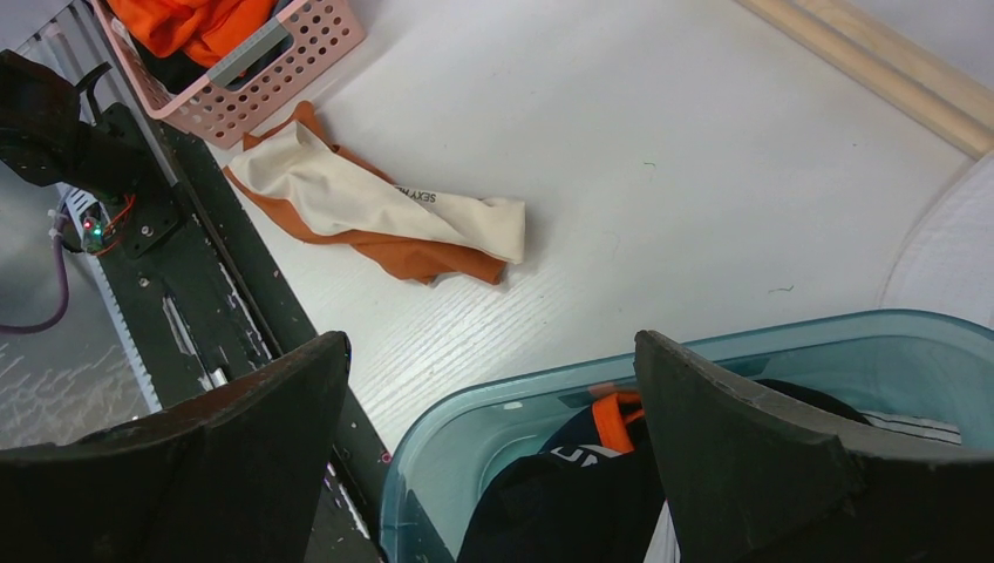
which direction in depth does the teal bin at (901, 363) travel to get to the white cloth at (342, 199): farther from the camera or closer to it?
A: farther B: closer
A

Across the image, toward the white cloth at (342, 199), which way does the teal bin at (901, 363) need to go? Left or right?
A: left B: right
A

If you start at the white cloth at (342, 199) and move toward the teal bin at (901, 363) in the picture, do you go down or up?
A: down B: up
A

